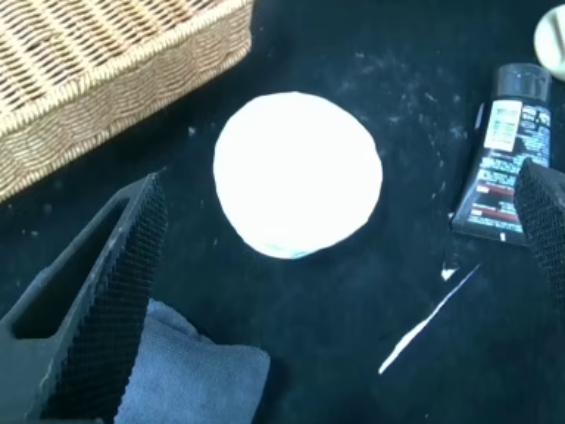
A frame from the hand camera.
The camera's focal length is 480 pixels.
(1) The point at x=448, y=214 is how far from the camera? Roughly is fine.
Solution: ~0.34 m
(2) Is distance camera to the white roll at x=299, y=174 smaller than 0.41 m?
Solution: yes
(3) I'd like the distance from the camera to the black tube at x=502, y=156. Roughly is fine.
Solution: ~0.33 m
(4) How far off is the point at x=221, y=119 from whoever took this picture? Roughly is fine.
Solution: ~0.33 m
